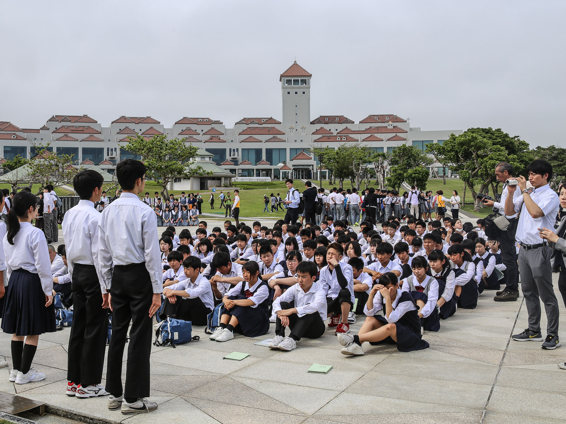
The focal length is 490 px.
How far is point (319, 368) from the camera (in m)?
5.027
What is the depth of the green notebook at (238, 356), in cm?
555.5
